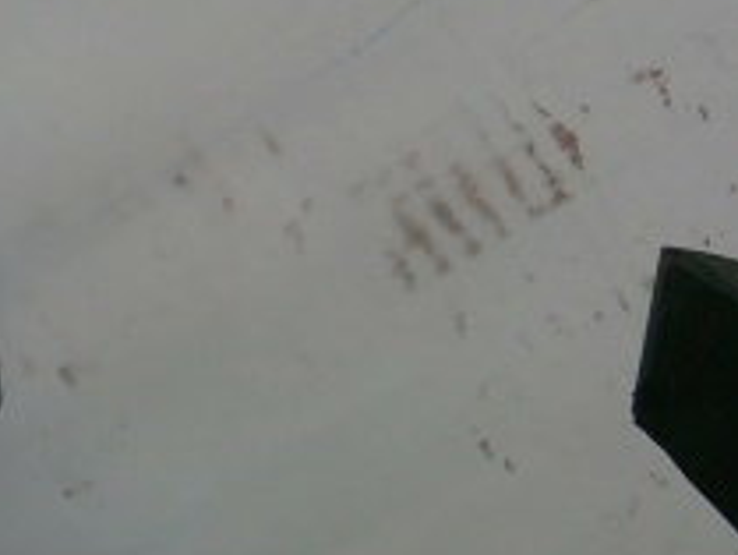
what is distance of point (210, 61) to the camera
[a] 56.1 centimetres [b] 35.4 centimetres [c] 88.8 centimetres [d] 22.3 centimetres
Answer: d
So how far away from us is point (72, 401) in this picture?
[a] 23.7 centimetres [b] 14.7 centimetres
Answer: a
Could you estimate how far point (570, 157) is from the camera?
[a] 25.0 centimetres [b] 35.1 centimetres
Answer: a
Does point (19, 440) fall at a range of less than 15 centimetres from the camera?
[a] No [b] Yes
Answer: a
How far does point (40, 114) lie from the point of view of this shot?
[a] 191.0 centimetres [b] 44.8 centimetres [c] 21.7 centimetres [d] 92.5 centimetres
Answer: c
